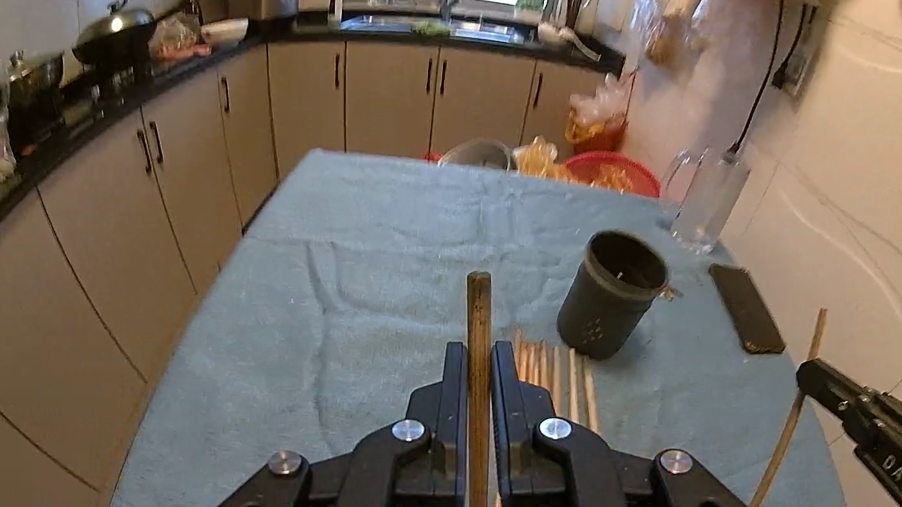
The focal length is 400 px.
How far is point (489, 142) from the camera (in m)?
0.939
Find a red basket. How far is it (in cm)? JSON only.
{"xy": [614, 172], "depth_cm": 100.8}
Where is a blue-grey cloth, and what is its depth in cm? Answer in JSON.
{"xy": [377, 262], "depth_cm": 42.5}
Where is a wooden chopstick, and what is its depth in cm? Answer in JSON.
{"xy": [478, 313], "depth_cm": 11.5}
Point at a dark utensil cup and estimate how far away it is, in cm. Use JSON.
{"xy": [611, 303], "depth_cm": 31.5}
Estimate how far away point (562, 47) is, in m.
1.374
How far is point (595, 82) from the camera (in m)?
1.386
